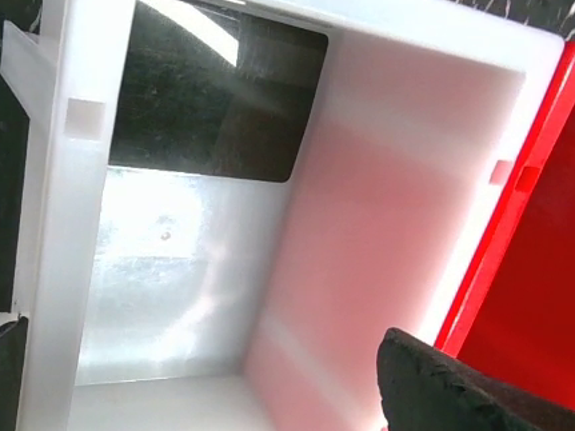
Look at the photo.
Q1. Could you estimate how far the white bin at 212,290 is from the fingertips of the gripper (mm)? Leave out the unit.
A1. 79

